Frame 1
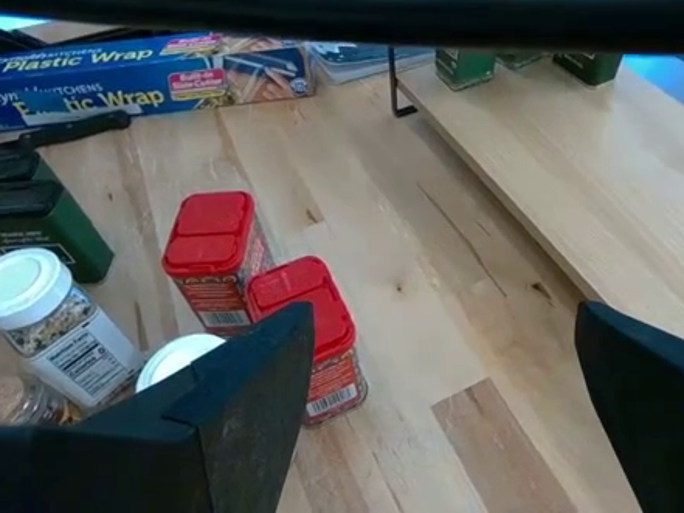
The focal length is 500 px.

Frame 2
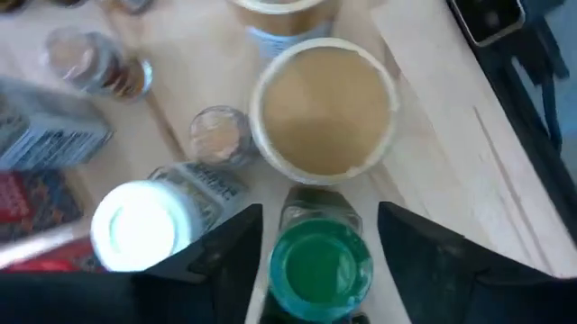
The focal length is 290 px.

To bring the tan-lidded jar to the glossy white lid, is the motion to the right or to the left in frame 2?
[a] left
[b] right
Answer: [a]
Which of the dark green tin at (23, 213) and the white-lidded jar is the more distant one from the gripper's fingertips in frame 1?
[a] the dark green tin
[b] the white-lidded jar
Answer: [a]
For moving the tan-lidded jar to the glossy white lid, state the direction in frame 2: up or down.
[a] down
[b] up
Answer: [a]
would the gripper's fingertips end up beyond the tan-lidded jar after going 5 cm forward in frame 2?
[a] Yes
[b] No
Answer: [a]
